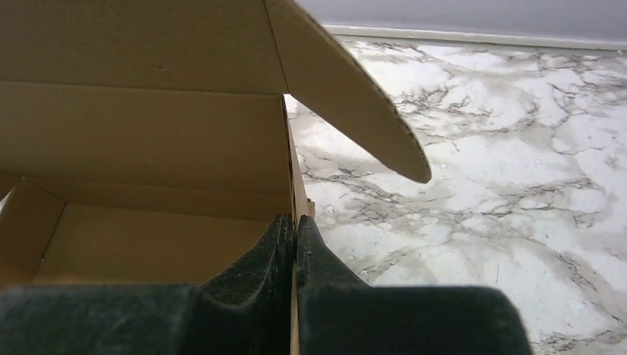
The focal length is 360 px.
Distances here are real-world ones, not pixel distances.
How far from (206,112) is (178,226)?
0.23 metres

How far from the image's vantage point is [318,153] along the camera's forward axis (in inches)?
15.63

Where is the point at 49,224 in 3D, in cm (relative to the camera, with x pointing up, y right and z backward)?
(-4.5, -25.5, -34.1)

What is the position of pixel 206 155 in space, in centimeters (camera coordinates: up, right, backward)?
(1.3, -6.1, -20.5)

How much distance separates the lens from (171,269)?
13.25 inches

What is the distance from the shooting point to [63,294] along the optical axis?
0.108ft

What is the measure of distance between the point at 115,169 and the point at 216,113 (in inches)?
5.31

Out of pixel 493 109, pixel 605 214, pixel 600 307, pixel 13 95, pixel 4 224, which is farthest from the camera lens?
pixel 493 109

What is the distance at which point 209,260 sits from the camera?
0.34 m

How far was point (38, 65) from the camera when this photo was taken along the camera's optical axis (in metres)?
0.14

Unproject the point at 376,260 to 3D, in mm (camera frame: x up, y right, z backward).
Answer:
(-78, 60, -341)

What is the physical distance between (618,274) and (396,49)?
34.0cm

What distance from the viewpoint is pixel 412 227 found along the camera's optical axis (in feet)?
1.17

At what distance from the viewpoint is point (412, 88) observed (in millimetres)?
439

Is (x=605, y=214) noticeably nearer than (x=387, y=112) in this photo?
No

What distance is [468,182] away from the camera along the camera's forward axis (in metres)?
0.38

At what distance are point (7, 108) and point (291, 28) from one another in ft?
0.55

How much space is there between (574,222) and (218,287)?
0.40m

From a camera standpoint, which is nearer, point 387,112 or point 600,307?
point 387,112

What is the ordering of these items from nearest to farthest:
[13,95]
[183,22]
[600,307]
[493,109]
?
1. [183,22]
2. [13,95]
3. [600,307]
4. [493,109]

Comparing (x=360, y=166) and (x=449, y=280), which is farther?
(x=360, y=166)

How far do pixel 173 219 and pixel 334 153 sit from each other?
181 mm

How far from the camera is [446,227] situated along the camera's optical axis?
1.166ft
